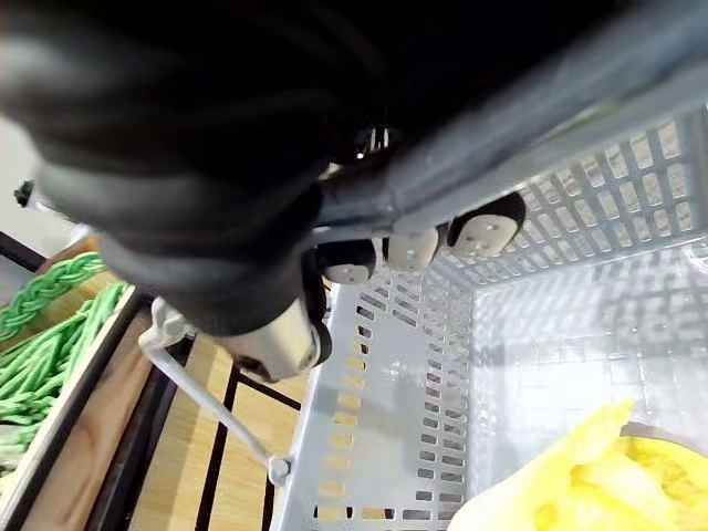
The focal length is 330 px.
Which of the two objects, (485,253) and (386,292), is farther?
(386,292)

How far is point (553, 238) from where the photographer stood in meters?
0.278

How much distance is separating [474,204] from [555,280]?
296 mm

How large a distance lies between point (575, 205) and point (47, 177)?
0.292 m

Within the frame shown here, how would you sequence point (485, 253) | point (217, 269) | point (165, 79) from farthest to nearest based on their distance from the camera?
point (485, 253) > point (217, 269) > point (165, 79)

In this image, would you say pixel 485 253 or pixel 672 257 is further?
pixel 672 257

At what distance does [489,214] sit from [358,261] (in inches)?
1.60

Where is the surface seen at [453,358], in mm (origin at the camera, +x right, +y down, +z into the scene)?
(101, 75, 313)

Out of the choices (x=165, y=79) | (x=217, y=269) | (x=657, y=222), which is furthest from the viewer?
(x=657, y=222)

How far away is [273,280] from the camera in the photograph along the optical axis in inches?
2.66

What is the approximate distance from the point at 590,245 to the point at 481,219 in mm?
249

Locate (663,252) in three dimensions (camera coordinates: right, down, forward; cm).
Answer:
(24.4, -2.0, 25.3)

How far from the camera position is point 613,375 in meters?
0.249

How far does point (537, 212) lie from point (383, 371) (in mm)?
171

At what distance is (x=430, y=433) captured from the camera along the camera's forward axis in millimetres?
270

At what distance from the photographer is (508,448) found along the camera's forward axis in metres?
0.277

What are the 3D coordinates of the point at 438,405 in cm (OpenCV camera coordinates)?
(8.0, 10.8, 28.5)

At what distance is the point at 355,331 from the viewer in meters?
0.246

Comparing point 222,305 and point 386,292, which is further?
point 386,292

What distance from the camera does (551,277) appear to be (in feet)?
1.014

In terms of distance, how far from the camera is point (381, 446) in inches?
9.23

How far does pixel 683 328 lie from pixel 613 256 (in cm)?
7.1

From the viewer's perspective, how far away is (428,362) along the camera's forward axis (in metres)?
0.291
